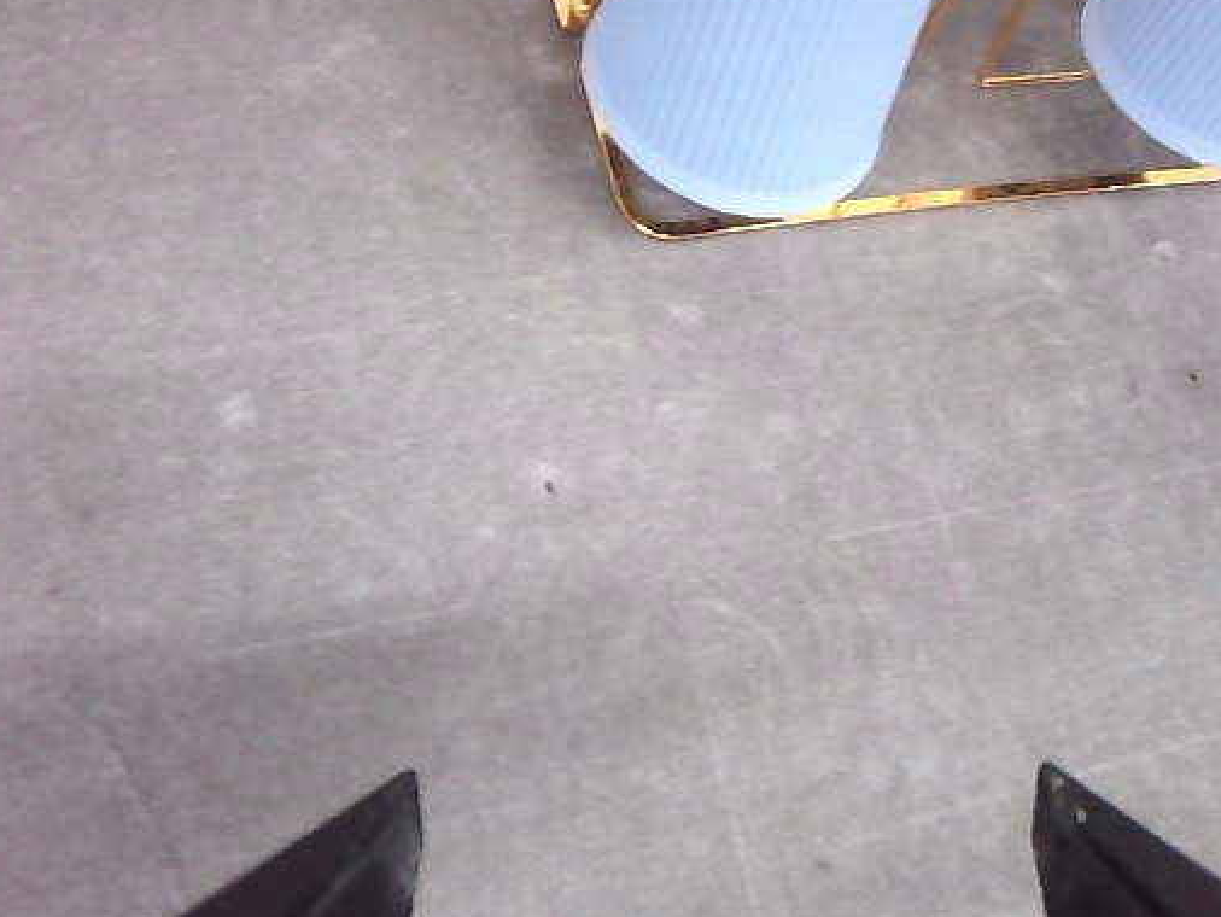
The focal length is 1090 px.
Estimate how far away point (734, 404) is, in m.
0.321
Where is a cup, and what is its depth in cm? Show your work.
Position in the image: (742, 83)
Edge pixels: (587, 90), (898, 90)
Size in pixels = 898 − 587 = 311 px
True size ≈ 8.1 cm
Depth = focal length × true size ÷ size in pixels = 1090 × 8.1 ÷ 311 = 28.4 cm
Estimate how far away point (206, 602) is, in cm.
26.6
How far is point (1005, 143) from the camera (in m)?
0.379
